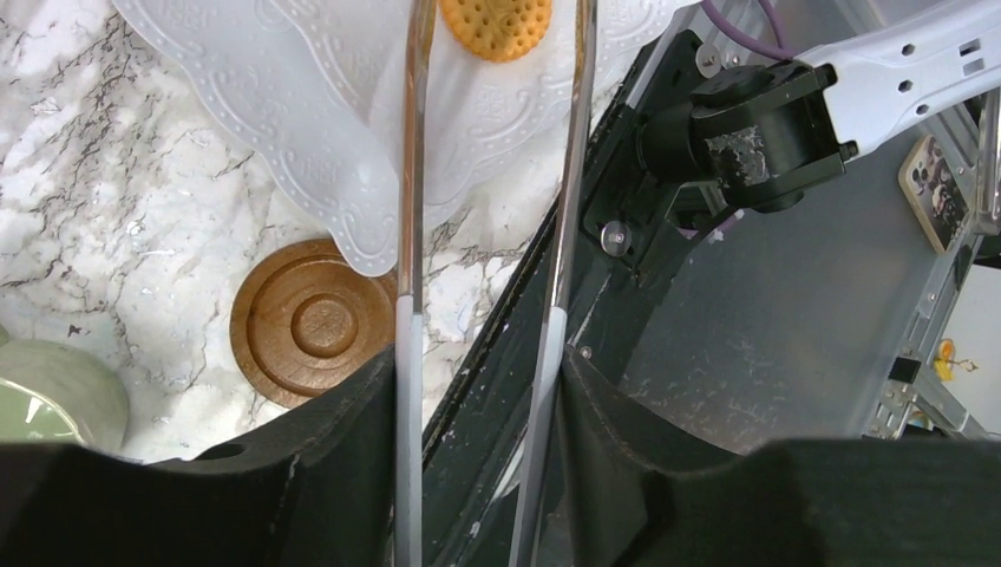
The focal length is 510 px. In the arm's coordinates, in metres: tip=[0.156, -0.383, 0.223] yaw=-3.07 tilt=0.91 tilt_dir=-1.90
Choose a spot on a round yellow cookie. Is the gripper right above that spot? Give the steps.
Round yellow cookie: at (498, 28)
Where the gripper would land: (351, 303)
Offset right in the image ≈ 0.034 m
Offset up in the image ≈ 0.121 m
Image right, in the arm's axes = (cos(yaw), sin(yaw)) = (cos(-3.07), sin(-3.07)) = (-0.997, -0.072)
Image up, in the arm's axes = (-sin(yaw), cos(yaw)) = (0.072, -0.997)
Move = offset right · image right + offset up · image up = 0.034 · (-0.997, -0.072) + 0.121 · (0.072, -0.997) = (-0.025, -0.123) m
New position = tip + move = (0.156, -0.383) + (-0.025, -0.123) = (0.131, -0.506) m
Length of the move = √((-0.025)² + (-0.123)²) = 0.126 m
Lined up (within 0.02 m)? 0.126 ≥ 0.02, so no
